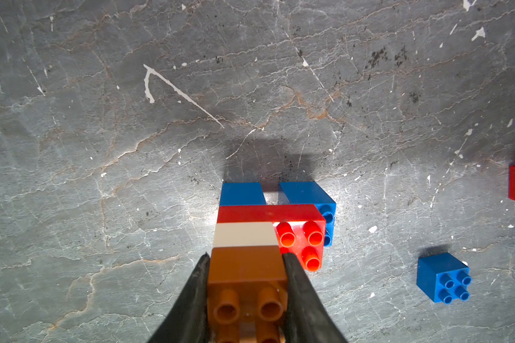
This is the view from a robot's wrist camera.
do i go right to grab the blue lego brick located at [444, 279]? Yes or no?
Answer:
Yes
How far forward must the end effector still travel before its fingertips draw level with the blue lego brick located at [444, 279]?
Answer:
Approx. 5.1 centimetres
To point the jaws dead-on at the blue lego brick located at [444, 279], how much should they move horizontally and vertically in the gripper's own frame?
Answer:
Right 17.2 centimetres and down 8.4 centimetres
